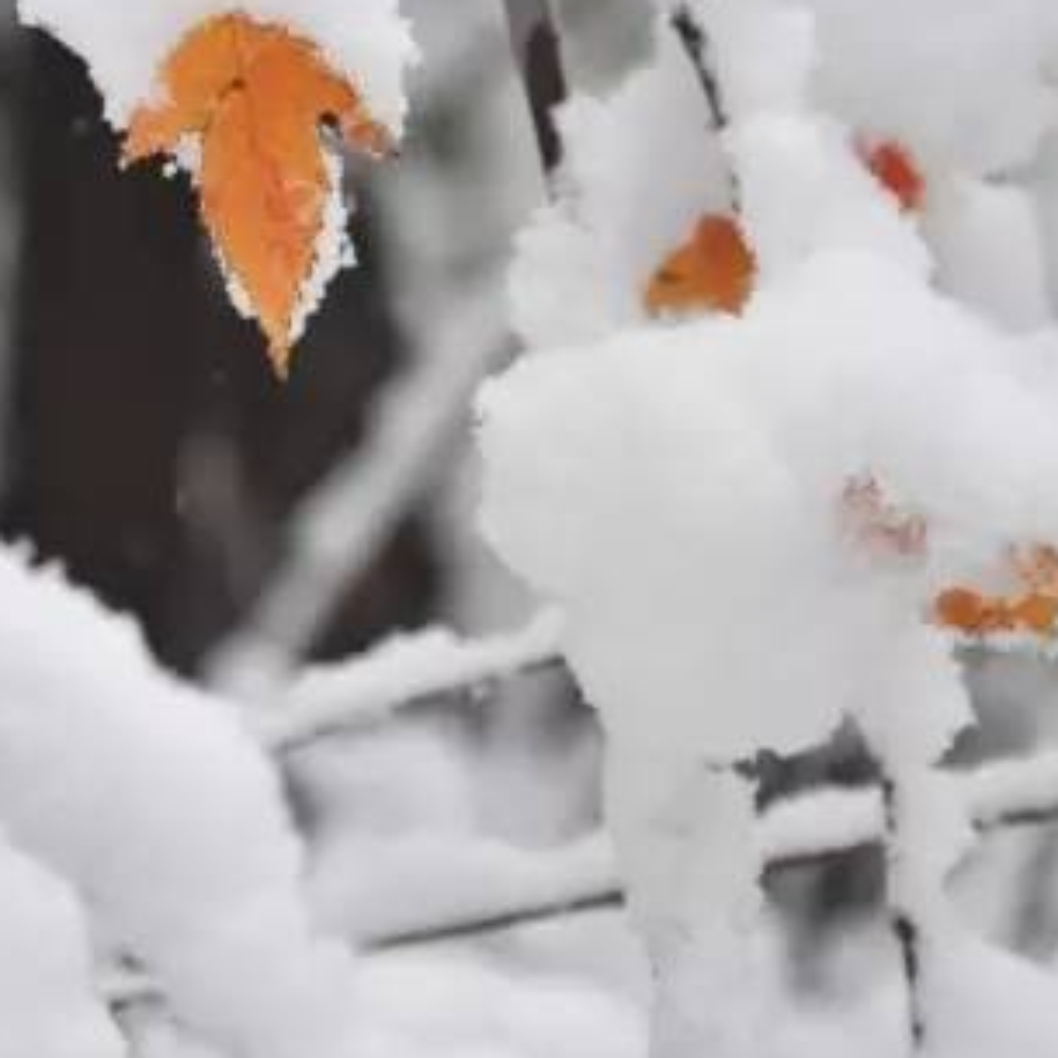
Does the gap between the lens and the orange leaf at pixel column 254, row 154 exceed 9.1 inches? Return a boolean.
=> true
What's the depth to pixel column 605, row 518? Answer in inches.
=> From the lens, pixel column 605, row 518 is about 20.0 inches away.
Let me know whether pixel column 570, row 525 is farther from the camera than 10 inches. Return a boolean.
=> true
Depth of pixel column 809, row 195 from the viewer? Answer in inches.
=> Along the camera's viewing axis, pixel column 809, row 195 is 20.5 inches out.
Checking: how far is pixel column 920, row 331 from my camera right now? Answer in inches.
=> Looking through the camera, pixel column 920, row 331 is about 19.9 inches away.
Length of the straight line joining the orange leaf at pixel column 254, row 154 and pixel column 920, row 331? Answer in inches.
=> A straight line from the orange leaf at pixel column 254, row 154 to pixel column 920, row 331 would be 3.6 inches long.
